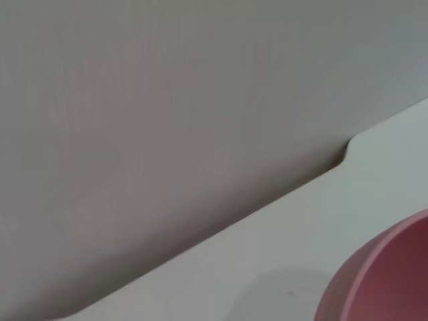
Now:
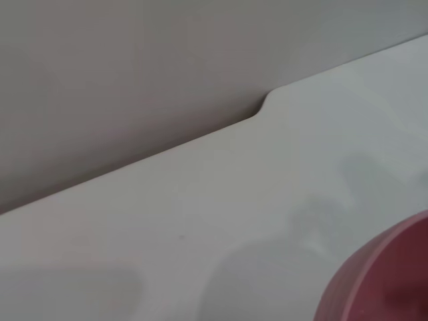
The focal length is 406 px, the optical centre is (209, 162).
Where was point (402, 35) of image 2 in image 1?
out of view
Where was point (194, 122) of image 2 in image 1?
[283, 178]
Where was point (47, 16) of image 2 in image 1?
[167, 112]
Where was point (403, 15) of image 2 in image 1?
out of view
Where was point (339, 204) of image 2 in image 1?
out of view
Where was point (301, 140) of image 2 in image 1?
[392, 184]
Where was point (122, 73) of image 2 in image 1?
[222, 146]
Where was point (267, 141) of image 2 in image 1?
[357, 189]
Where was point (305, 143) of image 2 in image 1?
[397, 187]
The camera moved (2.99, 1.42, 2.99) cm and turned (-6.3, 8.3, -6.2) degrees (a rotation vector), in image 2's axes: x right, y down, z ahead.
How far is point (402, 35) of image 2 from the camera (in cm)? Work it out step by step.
Same point in image 1: out of view, so can't triangulate
Estimated depth ~ 56.9 cm
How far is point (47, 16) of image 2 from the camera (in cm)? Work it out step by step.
Same point in image 1: (167, 112)
Lens distortion: small
Without the rotation = (167, 112) rotated by (6.3, -8.3, 6.2) degrees = (113, 56)
Disparity in x = 113 - 47 = 66 px
Pixels from centre = 113 - 209 = -96 px
Depth = (focal length * move right - pixels from centre * move ahead) / disparity = (406 * 2.99 - (-96) * 2.99) / 66 = (1213.94 - (-287.04)) / 66 = 1500.98 / 66 = 22.7 cm
